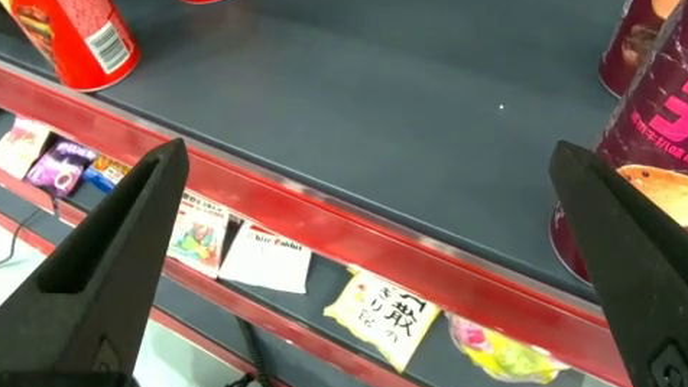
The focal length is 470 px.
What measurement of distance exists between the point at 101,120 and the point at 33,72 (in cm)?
9.7

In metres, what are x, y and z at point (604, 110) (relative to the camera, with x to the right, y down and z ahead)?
(0.171, -0.055, 0.315)

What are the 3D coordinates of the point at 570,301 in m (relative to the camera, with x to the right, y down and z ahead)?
(0.115, 0.055, 0.250)

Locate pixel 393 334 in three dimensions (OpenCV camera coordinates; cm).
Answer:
(6.5, 18.7, 64.4)

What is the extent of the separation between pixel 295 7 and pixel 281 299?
436 mm

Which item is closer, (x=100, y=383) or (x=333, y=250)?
(x=100, y=383)

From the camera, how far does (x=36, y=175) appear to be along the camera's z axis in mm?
854

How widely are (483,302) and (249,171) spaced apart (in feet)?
0.54

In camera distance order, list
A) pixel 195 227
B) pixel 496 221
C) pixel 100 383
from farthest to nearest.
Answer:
pixel 195 227 → pixel 496 221 → pixel 100 383

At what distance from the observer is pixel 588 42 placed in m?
0.35

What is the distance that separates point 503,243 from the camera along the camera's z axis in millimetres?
267

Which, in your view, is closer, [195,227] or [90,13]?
[90,13]

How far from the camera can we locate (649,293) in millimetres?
87

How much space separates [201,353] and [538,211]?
3.443 ft

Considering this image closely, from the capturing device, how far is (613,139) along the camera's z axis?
0.620ft

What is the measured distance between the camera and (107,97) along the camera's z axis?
1.182 feet

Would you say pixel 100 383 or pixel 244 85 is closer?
pixel 100 383

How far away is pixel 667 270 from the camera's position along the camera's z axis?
0.08 m

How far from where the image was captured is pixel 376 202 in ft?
0.94

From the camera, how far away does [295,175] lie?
0.30 metres

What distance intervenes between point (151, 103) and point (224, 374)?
3.026 feet

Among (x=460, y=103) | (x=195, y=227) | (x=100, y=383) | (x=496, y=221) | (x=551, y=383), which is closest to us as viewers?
(x=100, y=383)
